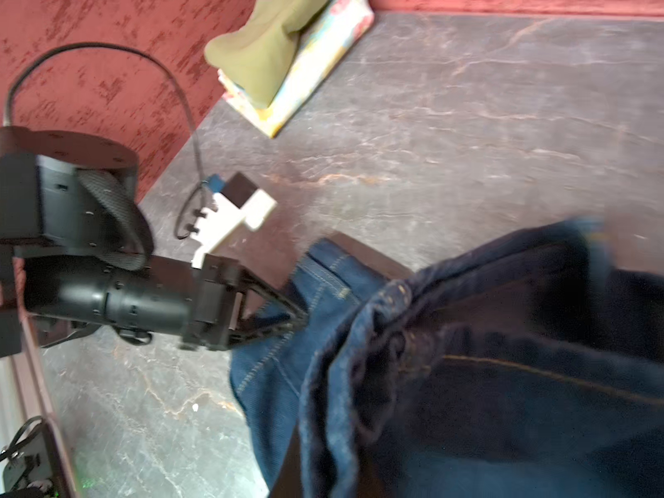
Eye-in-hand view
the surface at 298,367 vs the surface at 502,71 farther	surface at 502,71
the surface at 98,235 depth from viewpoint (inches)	6.7
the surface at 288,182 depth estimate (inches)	14.6
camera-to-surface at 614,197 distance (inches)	9.4
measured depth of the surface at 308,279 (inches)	10.6
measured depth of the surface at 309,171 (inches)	14.3
